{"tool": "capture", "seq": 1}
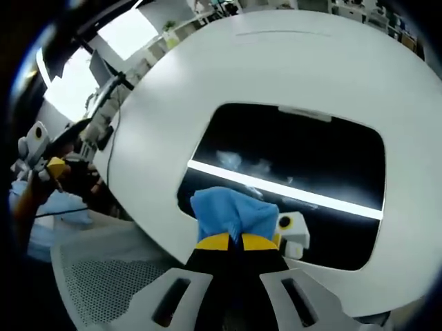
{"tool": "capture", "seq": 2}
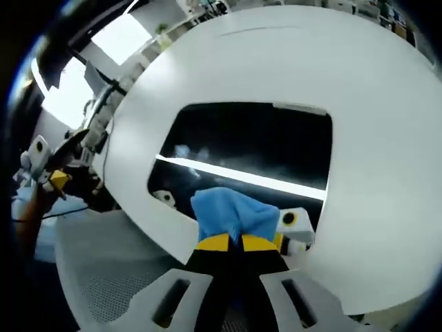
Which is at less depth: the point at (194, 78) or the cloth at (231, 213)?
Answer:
the cloth at (231, 213)
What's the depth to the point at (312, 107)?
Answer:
141 mm
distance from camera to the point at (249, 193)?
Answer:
136 mm
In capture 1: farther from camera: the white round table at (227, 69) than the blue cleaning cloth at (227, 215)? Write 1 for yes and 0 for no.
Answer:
1
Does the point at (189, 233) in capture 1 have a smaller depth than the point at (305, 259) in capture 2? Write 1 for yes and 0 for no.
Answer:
0
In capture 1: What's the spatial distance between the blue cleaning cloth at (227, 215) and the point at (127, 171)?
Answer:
248 mm
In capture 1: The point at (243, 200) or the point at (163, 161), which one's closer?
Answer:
the point at (243, 200)
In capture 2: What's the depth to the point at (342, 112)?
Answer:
124 mm
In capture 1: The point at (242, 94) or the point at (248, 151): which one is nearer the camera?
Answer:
the point at (248, 151)
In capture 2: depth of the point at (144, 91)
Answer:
394 mm
